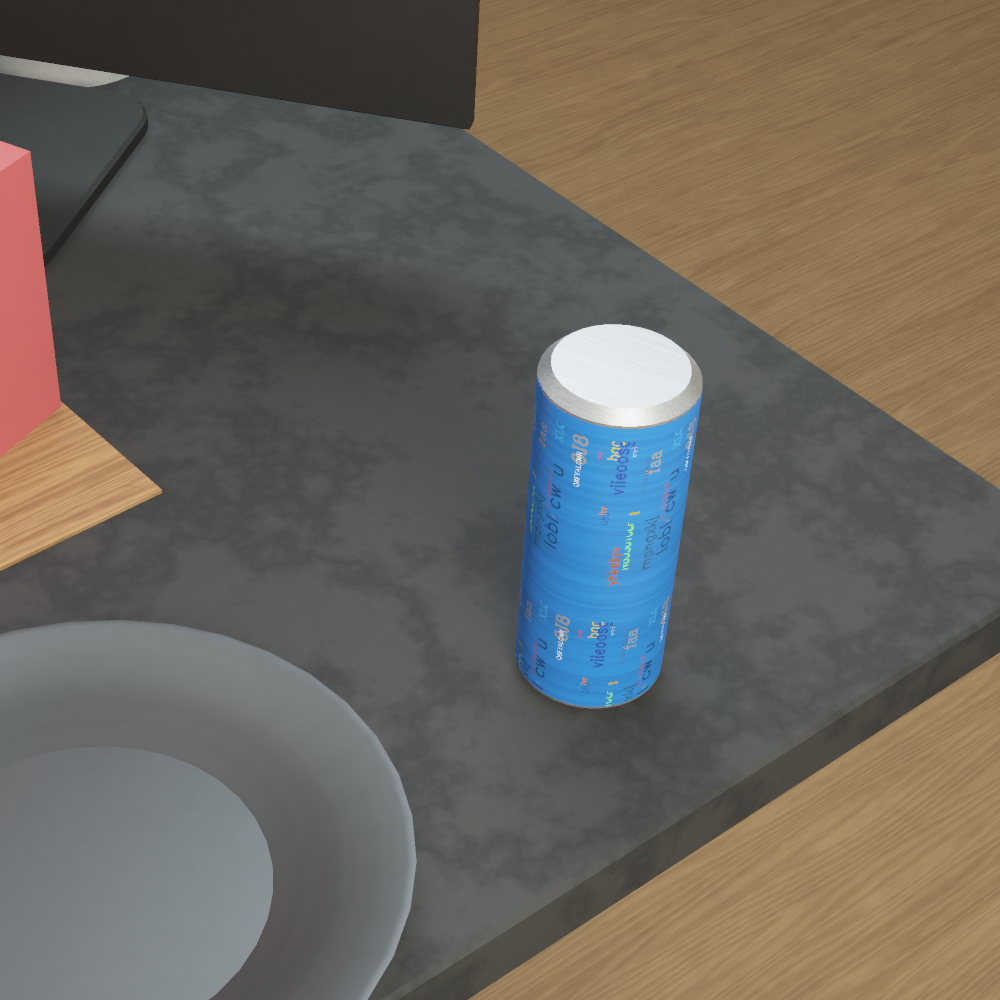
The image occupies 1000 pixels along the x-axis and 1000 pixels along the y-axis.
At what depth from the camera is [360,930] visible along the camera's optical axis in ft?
1.922

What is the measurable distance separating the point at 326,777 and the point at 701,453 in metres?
0.241

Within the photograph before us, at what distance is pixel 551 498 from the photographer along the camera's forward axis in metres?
0.627

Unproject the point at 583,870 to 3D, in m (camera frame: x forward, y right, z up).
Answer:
(0.628, 0.027, -0.121)

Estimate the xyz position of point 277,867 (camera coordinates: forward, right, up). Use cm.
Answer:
(61.7, -7.1, -11.7)

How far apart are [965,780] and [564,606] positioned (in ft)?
3.436

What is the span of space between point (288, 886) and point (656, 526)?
0.165 meters

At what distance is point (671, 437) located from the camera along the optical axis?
606 mm

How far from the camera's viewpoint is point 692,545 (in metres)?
0.753

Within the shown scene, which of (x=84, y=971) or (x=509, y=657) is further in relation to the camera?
(x=509, y=657)

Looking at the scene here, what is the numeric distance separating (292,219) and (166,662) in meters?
0.314

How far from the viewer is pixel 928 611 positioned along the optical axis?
0.731 m

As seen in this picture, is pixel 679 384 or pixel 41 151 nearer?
pixel 679 384

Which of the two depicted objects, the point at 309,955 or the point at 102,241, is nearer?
the point at 309,955

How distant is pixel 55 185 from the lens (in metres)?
0.912

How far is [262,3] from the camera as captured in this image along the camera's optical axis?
0.834 metres

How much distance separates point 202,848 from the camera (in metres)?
0.622

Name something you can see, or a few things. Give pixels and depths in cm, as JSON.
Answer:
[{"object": "can", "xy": [605, 512], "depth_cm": 62.0}]
